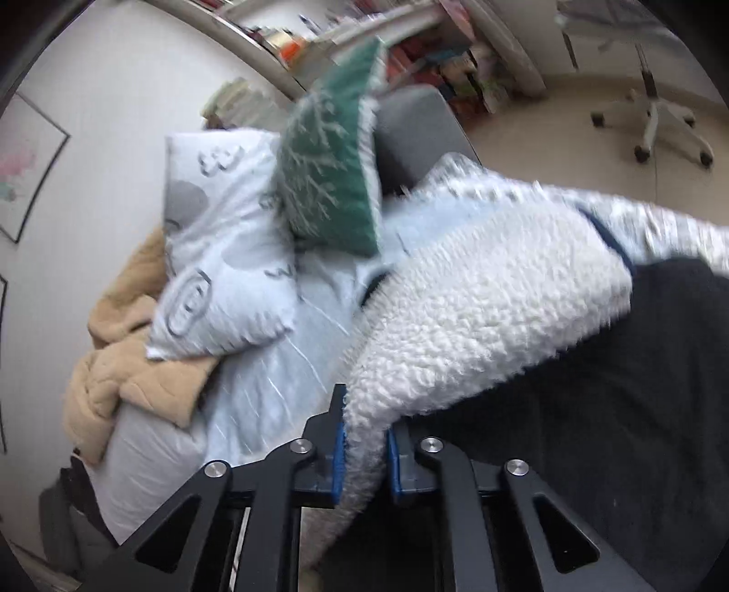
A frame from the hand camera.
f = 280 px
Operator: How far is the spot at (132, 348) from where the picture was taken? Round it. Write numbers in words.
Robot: forty-eight centimetres
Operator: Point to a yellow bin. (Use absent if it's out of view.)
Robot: absent
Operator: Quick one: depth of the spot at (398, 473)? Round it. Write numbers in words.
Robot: seven centimetres
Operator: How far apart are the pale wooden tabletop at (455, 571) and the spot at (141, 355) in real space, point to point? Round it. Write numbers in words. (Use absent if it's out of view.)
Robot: absent
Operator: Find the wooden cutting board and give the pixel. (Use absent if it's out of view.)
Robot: absent
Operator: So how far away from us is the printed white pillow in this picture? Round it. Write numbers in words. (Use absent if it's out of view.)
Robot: fifty-five centimetres
